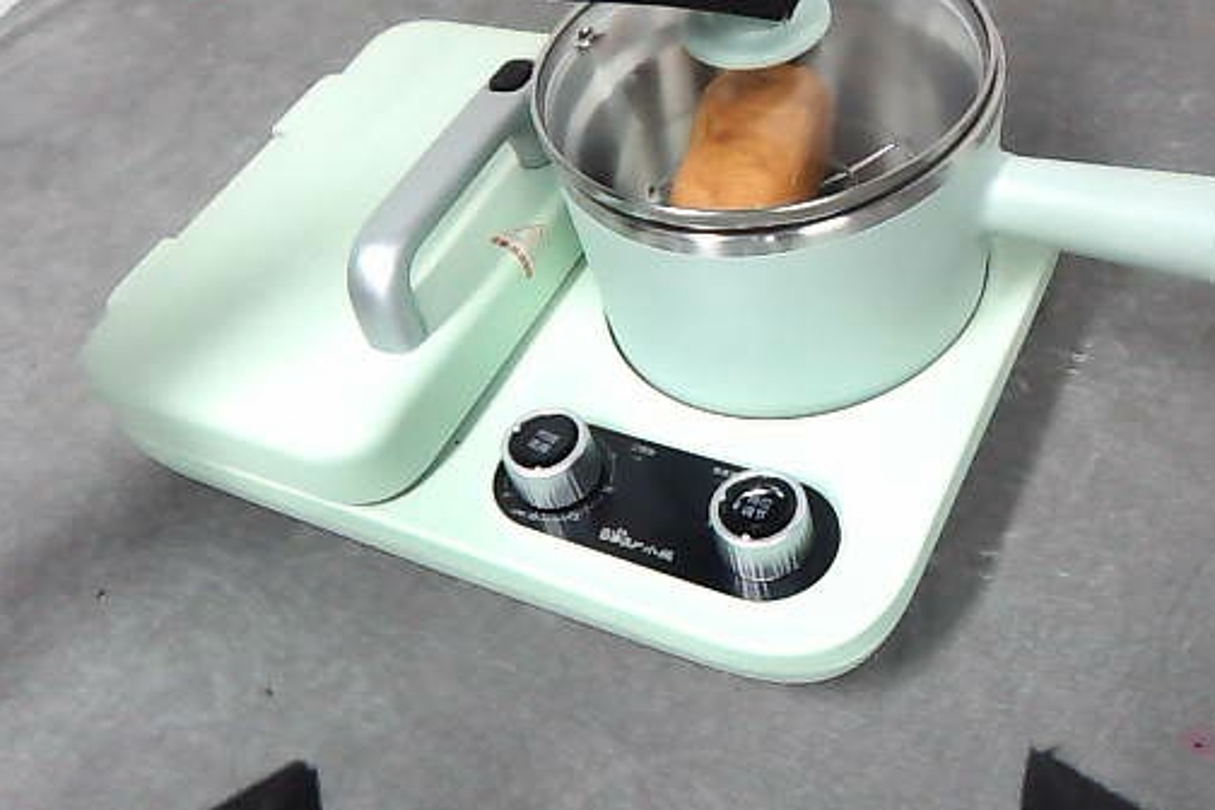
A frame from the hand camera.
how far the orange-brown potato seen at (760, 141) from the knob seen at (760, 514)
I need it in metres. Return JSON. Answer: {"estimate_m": 0.127}
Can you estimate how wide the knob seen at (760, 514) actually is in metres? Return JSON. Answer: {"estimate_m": 0.032}
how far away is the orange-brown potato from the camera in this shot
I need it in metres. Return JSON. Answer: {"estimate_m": 0.369}
